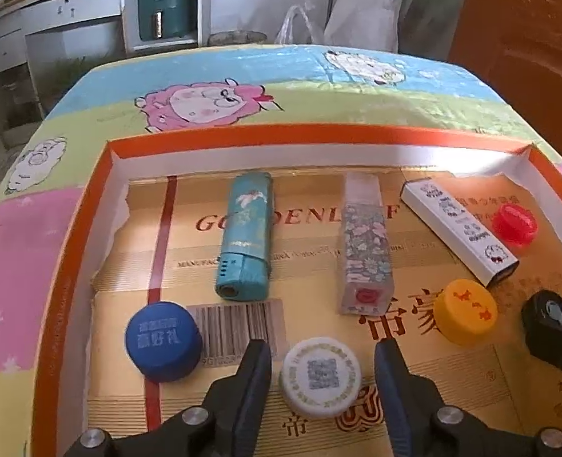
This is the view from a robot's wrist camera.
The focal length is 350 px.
I'd like the distance from the camera to the point at (83, 377). In cm, please.
around 11.8 cm
What is the distance between the point at (203, 224) and the point at (454, 421), measured point to point (cm)?
around 14.9 cm
How much distance separates the camera from the point at (82, 140) (cm)?
around 25.3 cm
What is the distance between the camera and the point at (432, 39) (cm)?
around 117.3 cm
The point at (432, 39) from the point at (138, 124), distance (cm)?
around 134.0 cm
From this vantage point, how far off is the point at (454, 421) (cm)?
around 6.6 cm
How much distance separates the camera from the point at (203, 224) (cm)?
around 18.2 cm
